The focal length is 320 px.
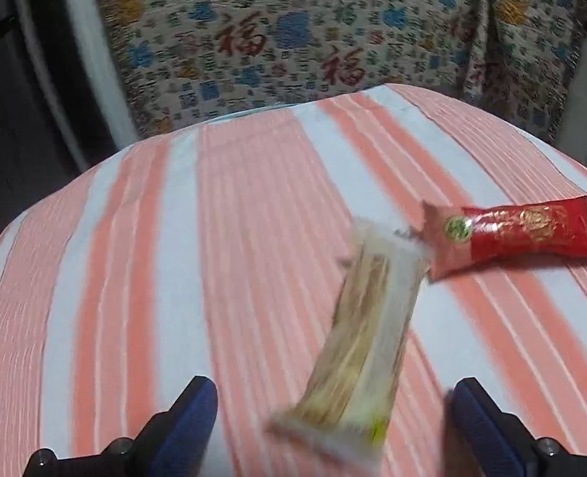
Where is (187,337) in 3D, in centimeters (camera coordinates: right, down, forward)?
(-4.8, 4.2, 13.2)

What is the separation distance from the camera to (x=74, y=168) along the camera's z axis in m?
0.696

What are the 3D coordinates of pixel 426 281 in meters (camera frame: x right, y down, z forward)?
(0.061, 0.019, 0.137)

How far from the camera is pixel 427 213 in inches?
6.32

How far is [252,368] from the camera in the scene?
119 mm

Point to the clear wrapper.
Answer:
(365, 340)

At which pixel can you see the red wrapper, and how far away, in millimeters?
(516, 238), 126 millimeters

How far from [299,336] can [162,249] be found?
3.82 inches

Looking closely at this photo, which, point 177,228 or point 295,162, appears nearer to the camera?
point 177,228

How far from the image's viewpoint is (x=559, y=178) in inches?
7.14

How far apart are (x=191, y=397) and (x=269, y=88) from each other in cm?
79.8

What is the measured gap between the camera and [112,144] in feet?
2.243

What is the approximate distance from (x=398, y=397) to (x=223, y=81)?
0.794 meters

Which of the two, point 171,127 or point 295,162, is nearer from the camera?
point 295,162

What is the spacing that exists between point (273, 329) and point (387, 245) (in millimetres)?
69

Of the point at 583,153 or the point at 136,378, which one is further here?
the point at 583,153

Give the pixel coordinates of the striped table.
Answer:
(141, 251)

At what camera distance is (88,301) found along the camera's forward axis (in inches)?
6.10

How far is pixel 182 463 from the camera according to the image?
7.5 cm

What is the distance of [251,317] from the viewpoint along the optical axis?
13.6 cm
